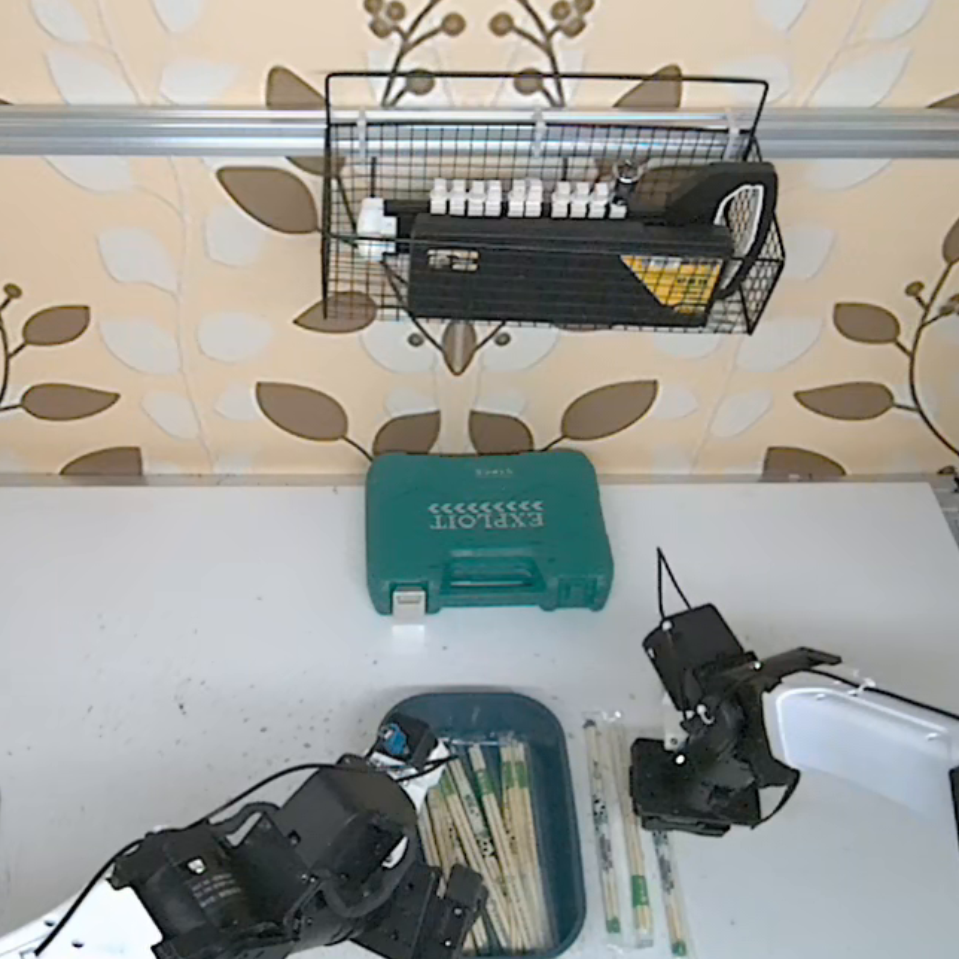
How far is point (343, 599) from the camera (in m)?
1.123
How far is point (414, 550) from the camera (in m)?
1.119
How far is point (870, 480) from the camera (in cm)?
123.9
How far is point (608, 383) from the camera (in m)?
1.163
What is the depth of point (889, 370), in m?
1.146
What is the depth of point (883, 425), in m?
1.197
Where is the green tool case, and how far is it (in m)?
(447, 529), 1.117 m
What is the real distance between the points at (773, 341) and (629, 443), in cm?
18.3
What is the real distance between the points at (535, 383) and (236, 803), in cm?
67.6
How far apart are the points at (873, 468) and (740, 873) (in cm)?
55.7
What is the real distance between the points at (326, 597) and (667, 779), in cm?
40.4
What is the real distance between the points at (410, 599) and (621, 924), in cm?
36.1
